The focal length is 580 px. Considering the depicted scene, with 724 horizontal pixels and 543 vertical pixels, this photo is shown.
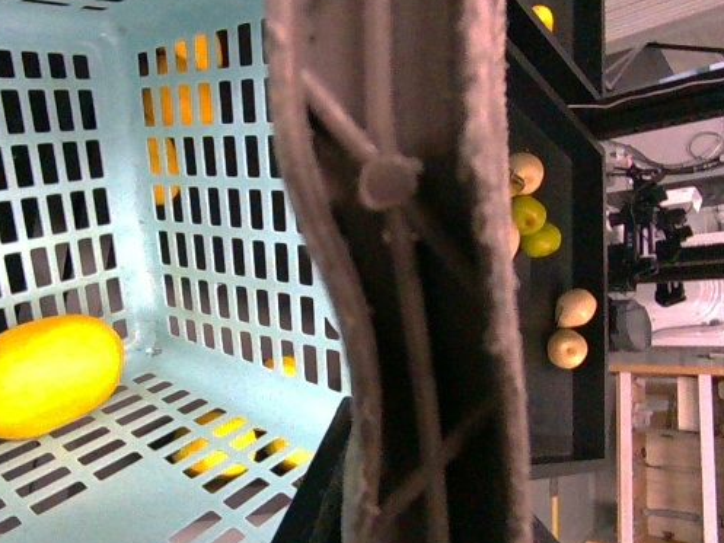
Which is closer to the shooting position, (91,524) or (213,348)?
(91,524)

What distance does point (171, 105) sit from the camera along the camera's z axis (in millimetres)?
310

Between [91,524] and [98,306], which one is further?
[98,306]

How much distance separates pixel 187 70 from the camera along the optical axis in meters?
0.30

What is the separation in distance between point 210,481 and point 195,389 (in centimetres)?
7.4

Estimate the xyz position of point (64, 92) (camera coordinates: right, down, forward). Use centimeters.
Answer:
(-15.8, -9.5, 30.2)

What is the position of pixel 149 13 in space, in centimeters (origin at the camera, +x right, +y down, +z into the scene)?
(-10.6, -12.9, 28.7)

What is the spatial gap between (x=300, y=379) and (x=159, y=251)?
0.346 feet

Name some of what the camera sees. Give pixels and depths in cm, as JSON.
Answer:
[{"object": "lemon", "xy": [41, 376], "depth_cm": 27.1}]

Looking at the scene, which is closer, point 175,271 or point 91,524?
point 91,524

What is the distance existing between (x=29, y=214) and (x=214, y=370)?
13.3cm

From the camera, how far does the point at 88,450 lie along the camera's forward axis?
0.28 m

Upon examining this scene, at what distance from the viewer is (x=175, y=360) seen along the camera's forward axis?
1.158 ft

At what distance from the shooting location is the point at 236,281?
32.2cm

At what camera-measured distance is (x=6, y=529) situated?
0.763 feet

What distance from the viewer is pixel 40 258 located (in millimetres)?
307

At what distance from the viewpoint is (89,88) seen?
1.013 ft

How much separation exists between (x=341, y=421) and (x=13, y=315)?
0.885 ft
